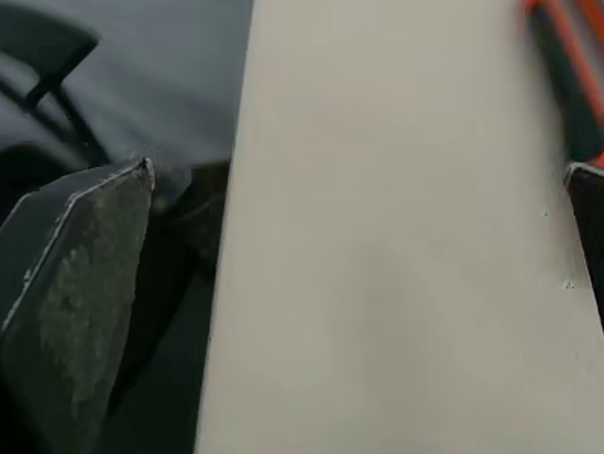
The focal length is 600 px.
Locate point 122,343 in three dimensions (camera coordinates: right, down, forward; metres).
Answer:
(-0.025, 0.016, 0.086)

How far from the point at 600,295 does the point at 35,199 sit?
0.08 metres

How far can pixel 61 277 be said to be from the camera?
6.7cm

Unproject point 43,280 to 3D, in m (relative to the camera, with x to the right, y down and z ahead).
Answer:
(-0.027, 0.005, 0.063)

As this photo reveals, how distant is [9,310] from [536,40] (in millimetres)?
223

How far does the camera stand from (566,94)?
202mm

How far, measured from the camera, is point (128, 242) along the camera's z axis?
8.9cm

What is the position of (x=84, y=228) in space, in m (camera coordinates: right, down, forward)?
(-0.026, 0.000, 0.072)

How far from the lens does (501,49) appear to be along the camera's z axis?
232 millimetres

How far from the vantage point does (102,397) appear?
7.7cm

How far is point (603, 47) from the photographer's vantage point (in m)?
0.21

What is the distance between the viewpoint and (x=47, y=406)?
0.06 m

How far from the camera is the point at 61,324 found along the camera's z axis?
6.7 cm

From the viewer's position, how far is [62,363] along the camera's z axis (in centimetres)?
6.7
